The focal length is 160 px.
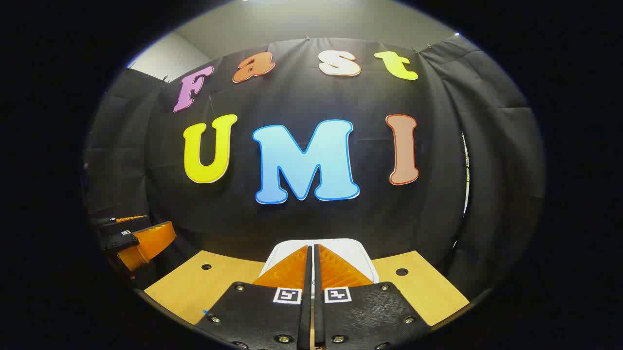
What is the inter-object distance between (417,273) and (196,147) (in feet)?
3.53

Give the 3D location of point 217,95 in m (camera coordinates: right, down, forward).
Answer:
(-0.445, -0.453, 0.527)

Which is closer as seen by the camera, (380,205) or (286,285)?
(286,285)

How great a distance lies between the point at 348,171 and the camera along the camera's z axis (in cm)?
48.7

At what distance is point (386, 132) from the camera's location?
1.589ft

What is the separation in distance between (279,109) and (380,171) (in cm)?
44.4

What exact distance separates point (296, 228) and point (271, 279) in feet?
1.53

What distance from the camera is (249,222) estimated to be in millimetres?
548

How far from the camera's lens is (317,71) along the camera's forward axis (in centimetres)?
50.2

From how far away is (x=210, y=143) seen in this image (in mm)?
521

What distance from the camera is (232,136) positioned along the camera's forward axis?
52.1 centimetres

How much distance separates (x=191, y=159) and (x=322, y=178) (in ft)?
1.87

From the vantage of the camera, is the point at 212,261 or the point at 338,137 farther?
the point at 212,261

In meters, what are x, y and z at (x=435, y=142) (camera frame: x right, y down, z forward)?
(0.517, -0.175, 0.481)

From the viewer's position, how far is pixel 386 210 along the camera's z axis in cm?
52.6

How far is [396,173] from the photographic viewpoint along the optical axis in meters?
0.50

